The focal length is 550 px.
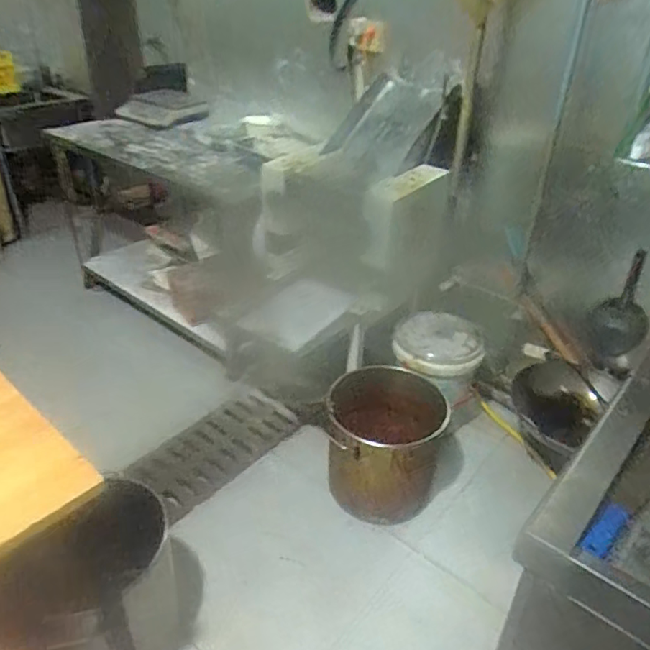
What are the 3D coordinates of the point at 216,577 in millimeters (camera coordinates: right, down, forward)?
(-297, 693, 1516)

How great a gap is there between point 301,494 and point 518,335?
3.165 ft

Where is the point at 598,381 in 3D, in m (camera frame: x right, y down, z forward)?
(0.903, 0.186, 1.825)

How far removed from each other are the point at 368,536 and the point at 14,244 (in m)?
2.067

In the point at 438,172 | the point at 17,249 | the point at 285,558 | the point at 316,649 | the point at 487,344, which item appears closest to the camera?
the point at 316,649

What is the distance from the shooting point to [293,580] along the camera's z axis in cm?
151.2

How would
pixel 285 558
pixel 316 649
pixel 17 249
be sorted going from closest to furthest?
pixel 316 649
pixel 285 558
pixel 17 249

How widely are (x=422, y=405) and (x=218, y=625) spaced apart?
0.837 metres

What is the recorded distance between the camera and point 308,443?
1.906 m

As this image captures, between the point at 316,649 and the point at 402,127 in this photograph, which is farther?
the point at 402,127

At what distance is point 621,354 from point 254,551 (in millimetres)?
1321

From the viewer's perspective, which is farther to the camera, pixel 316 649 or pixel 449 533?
pixel 449 533

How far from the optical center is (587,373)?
6.081 feet

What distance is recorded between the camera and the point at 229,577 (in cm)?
152.0

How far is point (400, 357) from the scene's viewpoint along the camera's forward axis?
70.95 inches

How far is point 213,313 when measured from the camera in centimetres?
218.9

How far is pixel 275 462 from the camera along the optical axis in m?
1.817

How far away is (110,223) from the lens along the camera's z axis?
249.9 centimetres

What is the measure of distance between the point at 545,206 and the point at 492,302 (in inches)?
15.36

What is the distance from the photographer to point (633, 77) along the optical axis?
163.6 centimetres

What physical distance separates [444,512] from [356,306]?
0.698 m

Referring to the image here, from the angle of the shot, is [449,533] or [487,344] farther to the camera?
[487,344]

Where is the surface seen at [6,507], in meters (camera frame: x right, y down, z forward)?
(-0.483, 0.277, 0.837)
